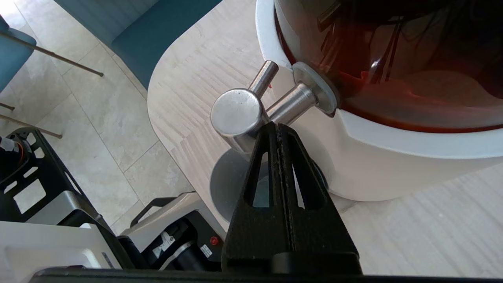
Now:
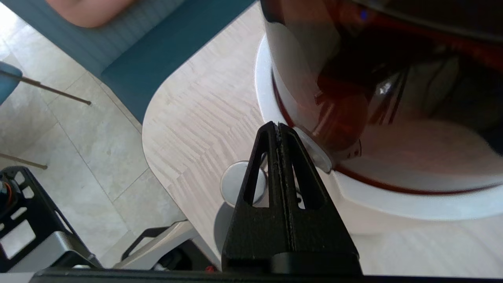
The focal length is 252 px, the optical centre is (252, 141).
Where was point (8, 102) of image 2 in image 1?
[24, 71]
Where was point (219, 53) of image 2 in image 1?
[228, 15]
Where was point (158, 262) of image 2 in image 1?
[165, 231]
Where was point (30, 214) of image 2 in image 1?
[41, 173]
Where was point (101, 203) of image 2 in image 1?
[113, 173]
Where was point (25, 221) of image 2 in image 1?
[36, 179]
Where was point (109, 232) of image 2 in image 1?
[120, 201]
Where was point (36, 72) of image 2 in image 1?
[50, 42]
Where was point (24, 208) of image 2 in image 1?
[36, 167]
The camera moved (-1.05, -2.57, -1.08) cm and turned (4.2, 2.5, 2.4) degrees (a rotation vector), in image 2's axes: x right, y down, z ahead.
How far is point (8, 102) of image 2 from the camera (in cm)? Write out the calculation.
Match in image 1: (24, 71)
Lens distortion: too large to triangulate
Depth ≈ 183.1 cm
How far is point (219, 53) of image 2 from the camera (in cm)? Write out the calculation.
Match in image 1: (228, 15)
Lens distortion: small
With the camera's turn undone = (228, 15) rotated by (-4.2, -2.5, -2.4) degrees = (213, 38)
Disparity in y = 38 − 53 = -15 px
Pixels from centre = 38 − 141 = -103 px
Depth = (focal length × move down − pixels from centre × move ahead) / disparity = (252 × (-2.57) − (-103) × (-1.08)) / (-15) = (-647.64 − 111.24) / (-15) = -758.88 / (-15) = 50.6 cm
